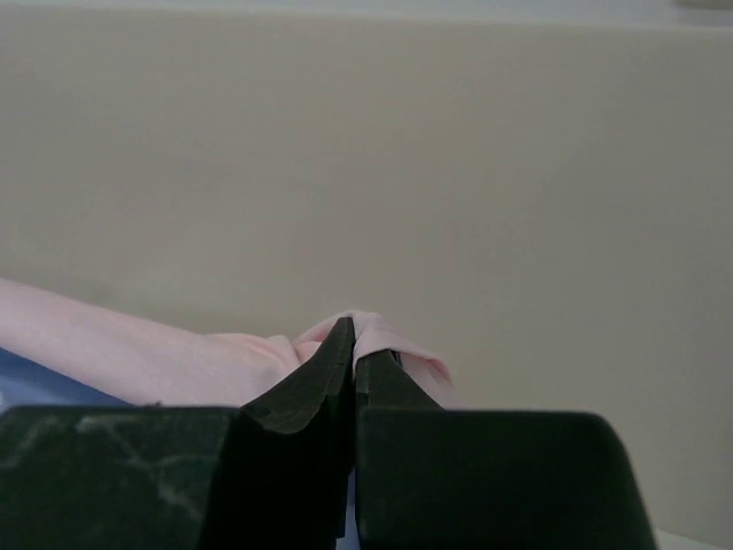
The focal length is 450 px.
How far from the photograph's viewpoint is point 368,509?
0.097 ft

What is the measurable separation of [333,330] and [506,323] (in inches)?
11.02

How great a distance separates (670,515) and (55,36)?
0.76 meters

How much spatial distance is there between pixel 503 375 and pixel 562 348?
0.223 feet

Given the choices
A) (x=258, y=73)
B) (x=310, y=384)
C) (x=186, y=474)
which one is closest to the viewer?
(x=186, y=474)

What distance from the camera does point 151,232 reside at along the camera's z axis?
0.46 m

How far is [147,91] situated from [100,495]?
401mm

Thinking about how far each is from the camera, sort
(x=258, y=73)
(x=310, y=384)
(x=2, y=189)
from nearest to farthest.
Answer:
1. (x=310, y=384)
2. (x=258, y=73)
3. (x=2, y=189)

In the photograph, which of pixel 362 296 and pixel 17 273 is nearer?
pixel 362 296

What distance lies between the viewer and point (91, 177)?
0.44 m

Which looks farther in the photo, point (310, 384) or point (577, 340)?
point (577, 340)

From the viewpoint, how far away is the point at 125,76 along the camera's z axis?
1.170ft

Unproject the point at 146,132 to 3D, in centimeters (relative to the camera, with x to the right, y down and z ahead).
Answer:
(-19.8, -11.9, 38.1)

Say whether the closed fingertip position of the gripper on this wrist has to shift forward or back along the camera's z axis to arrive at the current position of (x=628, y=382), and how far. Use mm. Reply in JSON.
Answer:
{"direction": "forward", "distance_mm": 228}

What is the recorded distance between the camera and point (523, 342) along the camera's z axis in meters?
0.39

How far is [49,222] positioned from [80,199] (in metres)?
0.08

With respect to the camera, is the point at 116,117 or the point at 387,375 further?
the point at 116,117

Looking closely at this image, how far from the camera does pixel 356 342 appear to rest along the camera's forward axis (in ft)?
0.39

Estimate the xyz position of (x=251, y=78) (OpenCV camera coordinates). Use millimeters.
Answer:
(-91, -140, 324)

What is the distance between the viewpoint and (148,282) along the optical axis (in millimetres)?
516

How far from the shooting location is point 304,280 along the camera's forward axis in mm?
428

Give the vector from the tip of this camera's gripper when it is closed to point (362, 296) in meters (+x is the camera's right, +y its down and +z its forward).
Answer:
(-0.007, 0.003, 0.266)

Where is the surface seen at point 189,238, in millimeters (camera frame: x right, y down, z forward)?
(-185, -32, 444)

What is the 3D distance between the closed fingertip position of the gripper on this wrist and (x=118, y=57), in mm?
337

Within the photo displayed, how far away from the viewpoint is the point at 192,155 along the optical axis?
377 millimetres

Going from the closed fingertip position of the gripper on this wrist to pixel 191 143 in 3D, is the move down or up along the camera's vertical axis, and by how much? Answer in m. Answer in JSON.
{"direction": "up", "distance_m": 0.126}

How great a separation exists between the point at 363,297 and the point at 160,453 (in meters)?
0.38
